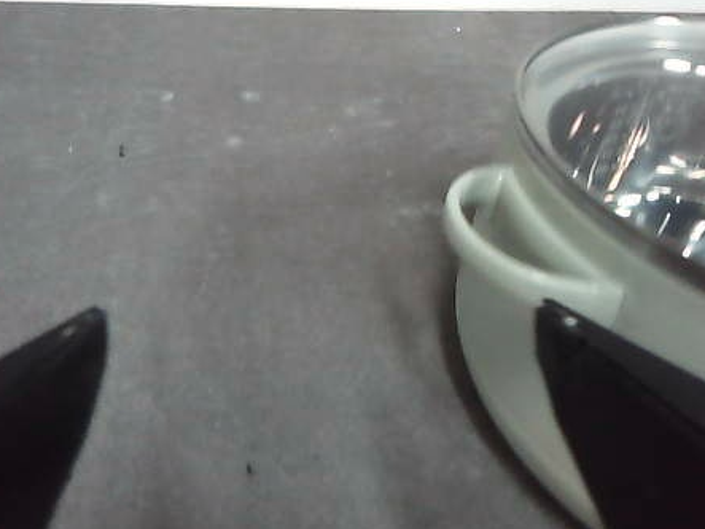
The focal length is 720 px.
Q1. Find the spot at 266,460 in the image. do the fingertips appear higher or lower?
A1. higher

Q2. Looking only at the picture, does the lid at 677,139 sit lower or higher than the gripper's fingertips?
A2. higher

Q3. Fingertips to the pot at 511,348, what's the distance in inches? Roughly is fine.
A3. 7

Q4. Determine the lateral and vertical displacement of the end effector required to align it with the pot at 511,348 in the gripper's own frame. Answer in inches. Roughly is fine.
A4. 3 right and 3 down

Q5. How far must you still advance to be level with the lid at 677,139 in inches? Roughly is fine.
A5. 10

